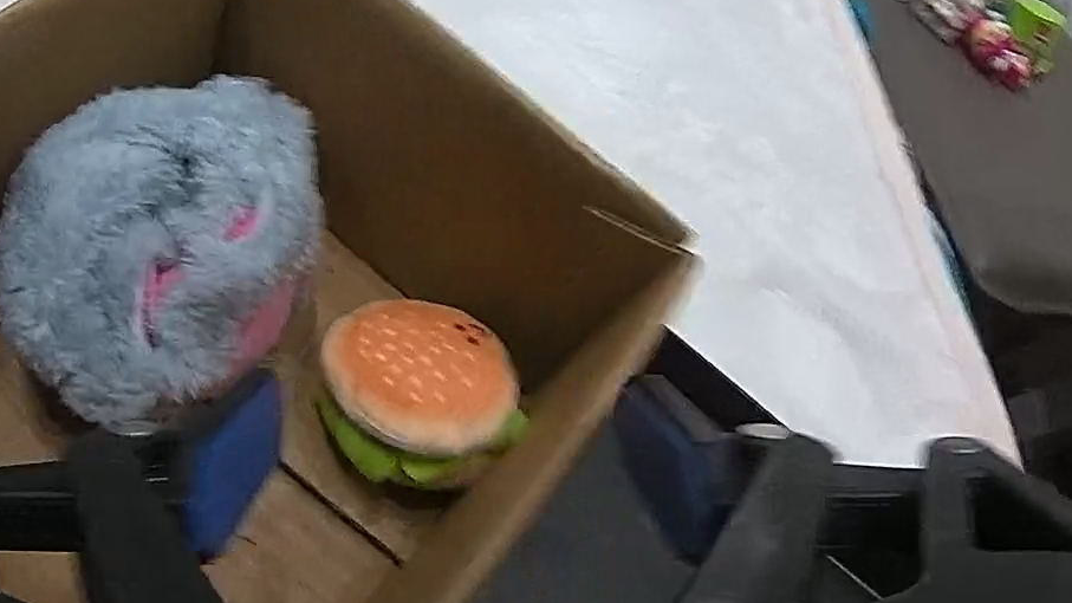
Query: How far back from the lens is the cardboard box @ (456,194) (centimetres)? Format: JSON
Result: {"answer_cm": 23.8}
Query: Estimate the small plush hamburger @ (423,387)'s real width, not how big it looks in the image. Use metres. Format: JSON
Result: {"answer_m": 0.049}
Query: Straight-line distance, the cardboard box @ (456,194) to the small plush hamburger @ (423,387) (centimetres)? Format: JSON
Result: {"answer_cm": 5.3}
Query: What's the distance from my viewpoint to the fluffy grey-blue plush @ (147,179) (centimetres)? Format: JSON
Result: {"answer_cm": 19.5}
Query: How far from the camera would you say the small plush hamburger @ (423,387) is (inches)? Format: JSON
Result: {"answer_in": 8.6}
